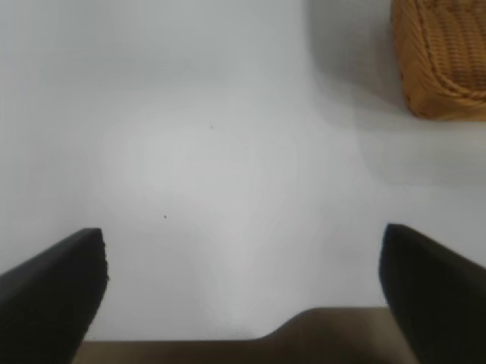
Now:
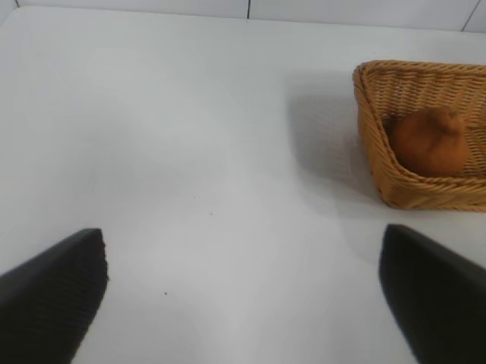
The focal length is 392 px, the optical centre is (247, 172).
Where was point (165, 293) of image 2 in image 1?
[163, 213]
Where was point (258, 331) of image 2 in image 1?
[262, 254]
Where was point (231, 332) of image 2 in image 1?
[233, 256]
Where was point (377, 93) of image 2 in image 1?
out of view
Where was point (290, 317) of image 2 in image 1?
[296, 240]
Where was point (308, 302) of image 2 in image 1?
[317, 225]
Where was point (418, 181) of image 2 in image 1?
[460, 96]
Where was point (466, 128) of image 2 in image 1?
out of view
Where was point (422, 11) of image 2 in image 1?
out of view
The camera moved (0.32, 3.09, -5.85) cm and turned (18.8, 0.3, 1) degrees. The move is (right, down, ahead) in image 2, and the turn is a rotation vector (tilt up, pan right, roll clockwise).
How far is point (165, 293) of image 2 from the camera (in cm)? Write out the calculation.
Match in image 1: (163, 213)
Lens distortion: small
With the camera's turn undone = (163, 213) rotated by (-18.8, -0.3, -1) degrees = (155, 355)
Disparity in y = 355 − 293 = 62 px
Pixels from centre = 355 − 172 = 183 px
Depth = (focal length × move down − pixels from centre × move ahead) / disparity = (392 × 3.09 − 183 × (-5.85)) / 62 = (1211.28 − (-1070.55)) / 62 = 2281.83 / 62 = 36.8 cm
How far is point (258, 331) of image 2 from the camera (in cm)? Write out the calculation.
Match in image 1: (262, 254)
Lens distortion: small
With the camera's turn undone = (262, 254) rotated by (-18.8, -0.3, -1) degrees = (265, 404)
Disparity in y = 404 − 331 = 73 px
Pixels from centre = 404 − 172 = 232 px
Depth = (focal length × move down − pixels from centre × move ahead) / disparity = (392 × 3.09 − 232 × (-5.85)) / 73 = (1211.28 − (-1357.2)) / 73 = 2568.48 / 73 = 35.2 cm
